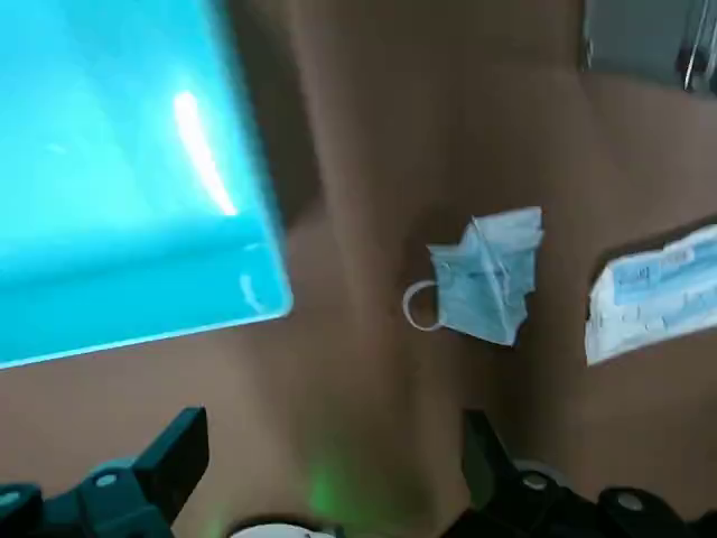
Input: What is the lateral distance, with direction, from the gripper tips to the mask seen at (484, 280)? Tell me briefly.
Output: 118 mm right.
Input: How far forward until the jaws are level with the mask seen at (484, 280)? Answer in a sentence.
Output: It's 249 mm.
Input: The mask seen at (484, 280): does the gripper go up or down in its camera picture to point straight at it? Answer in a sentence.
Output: Move up in the image.
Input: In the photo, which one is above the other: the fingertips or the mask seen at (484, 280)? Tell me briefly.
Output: In the photo, the mask seen at (484, 280) is above the fingertips.
